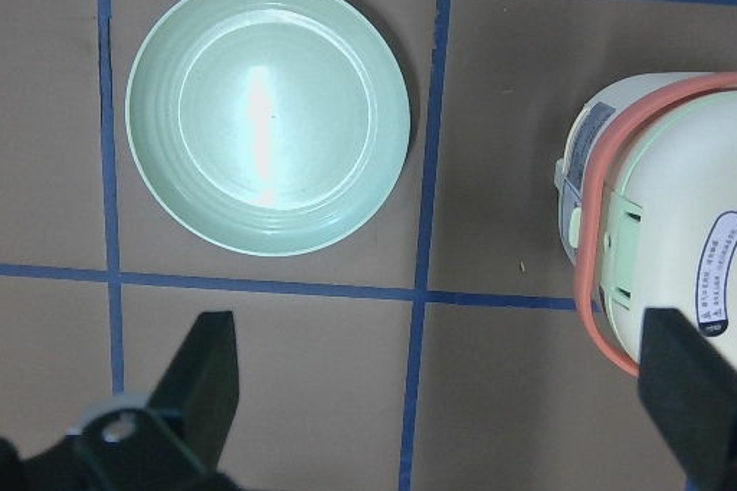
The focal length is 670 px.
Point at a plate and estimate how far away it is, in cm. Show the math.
Position in the image: (267, 102)
Edge pixels: (125, 116), (409, 116)
Apparent size = 409 - 125 = 284 px
Physical size ~ 20.5 cm
Depth = focal length * physical size / apparent size = 670 * 20.5 / 284 = 48.4 cm
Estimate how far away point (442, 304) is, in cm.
51.5
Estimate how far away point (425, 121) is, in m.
0.490
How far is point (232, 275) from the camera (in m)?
0.515
